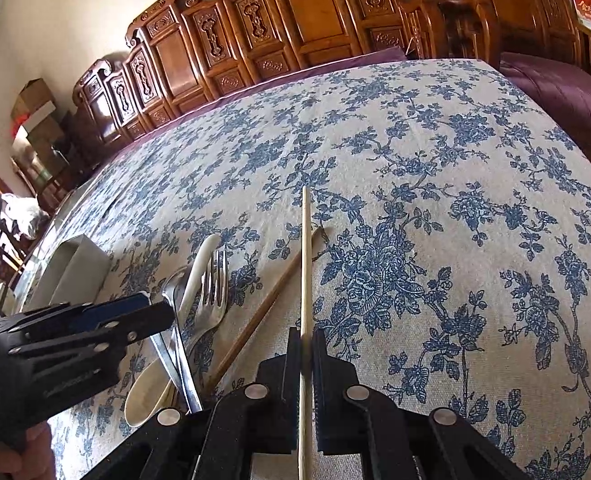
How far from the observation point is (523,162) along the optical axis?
0.576ft

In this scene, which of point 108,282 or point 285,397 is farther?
point 108,282

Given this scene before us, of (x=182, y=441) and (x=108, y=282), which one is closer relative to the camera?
(x=182, y=441)

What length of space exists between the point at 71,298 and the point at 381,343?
31.6 centimetres

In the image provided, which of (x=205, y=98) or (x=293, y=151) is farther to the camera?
(x=205, y=98)

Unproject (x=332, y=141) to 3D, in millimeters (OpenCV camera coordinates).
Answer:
(38, -105, 283)

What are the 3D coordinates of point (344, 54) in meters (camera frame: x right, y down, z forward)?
(0.182, -0.746, 0.926)

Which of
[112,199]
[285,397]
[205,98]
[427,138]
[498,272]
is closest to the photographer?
[285,397]

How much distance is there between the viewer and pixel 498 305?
120 millimetres

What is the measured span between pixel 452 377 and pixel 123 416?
228mm

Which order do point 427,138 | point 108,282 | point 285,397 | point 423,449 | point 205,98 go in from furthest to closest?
point 205,98, point 108,282, point 427,138, point 285,397, point 423,449

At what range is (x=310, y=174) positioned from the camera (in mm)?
255

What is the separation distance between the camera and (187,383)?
13.7 cm

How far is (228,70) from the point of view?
1.077 meters

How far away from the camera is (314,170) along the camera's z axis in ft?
0.842

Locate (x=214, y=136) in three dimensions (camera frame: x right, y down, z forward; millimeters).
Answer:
(-136, -175, 435)

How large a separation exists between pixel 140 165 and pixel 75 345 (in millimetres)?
526

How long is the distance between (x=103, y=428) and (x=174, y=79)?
57.97 inches

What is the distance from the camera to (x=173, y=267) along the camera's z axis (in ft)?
0.791

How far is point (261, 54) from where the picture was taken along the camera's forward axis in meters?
1.001

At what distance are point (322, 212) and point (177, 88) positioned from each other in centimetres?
138.3

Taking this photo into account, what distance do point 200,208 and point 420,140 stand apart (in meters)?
0.235

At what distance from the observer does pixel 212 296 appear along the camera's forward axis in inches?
7.33
